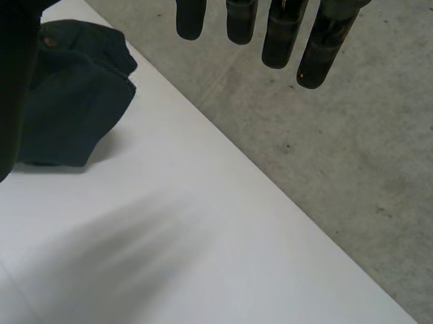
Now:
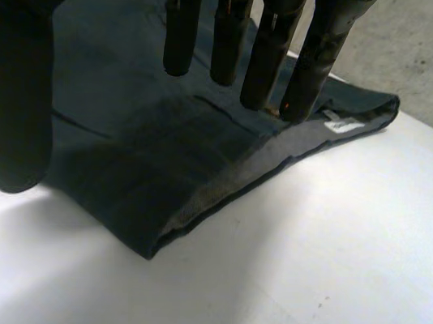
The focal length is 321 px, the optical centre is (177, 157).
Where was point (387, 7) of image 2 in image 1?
[271, 98]
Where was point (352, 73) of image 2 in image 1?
[240, 140]
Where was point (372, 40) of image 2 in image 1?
[257, 119]
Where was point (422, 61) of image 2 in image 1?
[288, 145]
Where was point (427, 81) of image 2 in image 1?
[289, 161]
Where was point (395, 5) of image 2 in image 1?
[275, 97]
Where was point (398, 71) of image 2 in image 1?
[271, 148]
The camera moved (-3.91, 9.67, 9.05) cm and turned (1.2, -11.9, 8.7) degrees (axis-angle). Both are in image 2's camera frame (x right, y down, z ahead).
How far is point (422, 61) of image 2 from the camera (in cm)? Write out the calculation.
In image 1: (288, 145)
Lens distortion: too large to triangulate
Depth ≈ 50.0 cm
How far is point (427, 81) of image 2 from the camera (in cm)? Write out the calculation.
In image 1: (289, 161)
Lens distortion: too large to triangulate
Depth ≈ 50.3 cm
